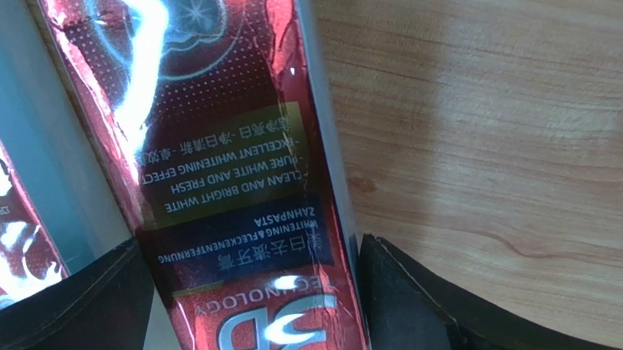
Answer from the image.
Report the depth value at pixel (227,213).
~12.3cm
When you look at this picture and think about how far things are from the camera, which would you say is nearer, pixel (418,161) or pixel (325,199)?
Pixel (325,199)
what is distance of pixel (385,282) to the camera
~11.5cm
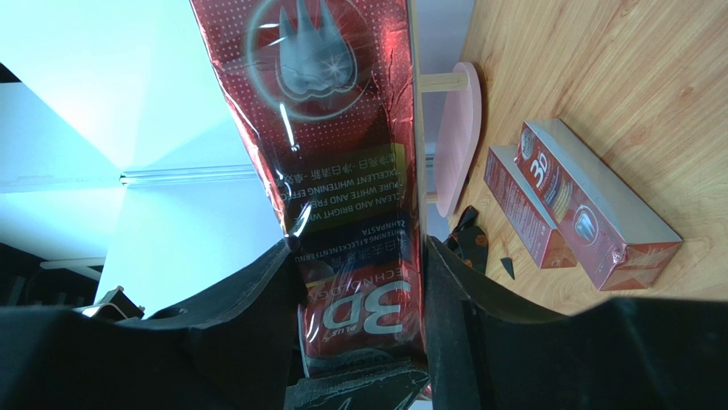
Report the depth value at pixel (620,134).
~31.5cm
When you look at this picture and think about how far things are from the camera, which would you say is nearer, pixel (239,234) or pixel (102,243)?
Pixel (239,234)
what is distance of pixel (444,298) to the camera
~8.4cm
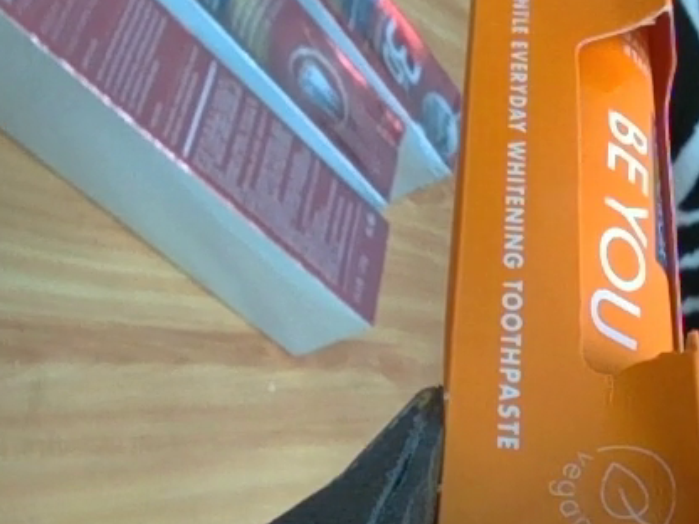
Report the depth value at pixel (168,49).
~39.0cm
When you look at this picture and think about how far things are from the camera, which would you say is nearer, pixel (152,395) or pixel (555,272)?
Pixel (555,272)
what is distance of pixel (252,227) to the camera
~39.3cm
